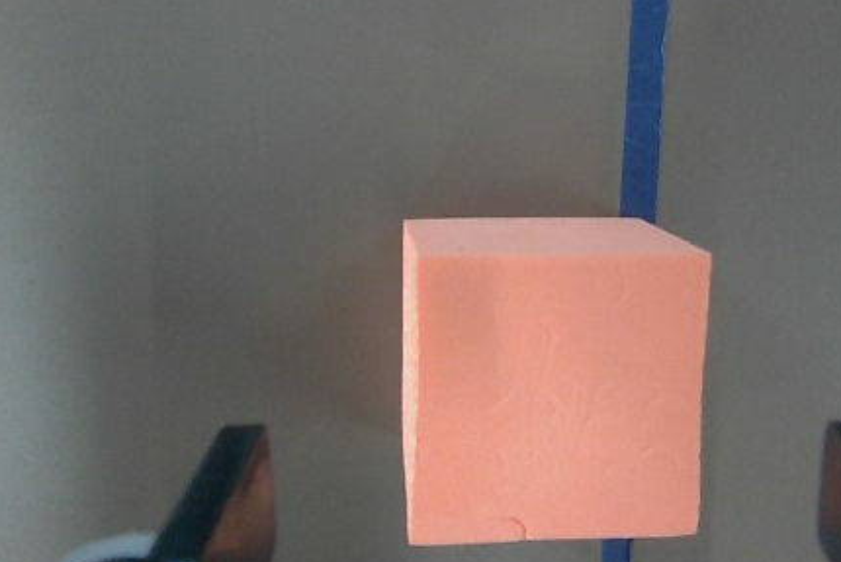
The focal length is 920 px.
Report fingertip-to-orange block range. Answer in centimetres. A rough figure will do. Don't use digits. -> three centimetres
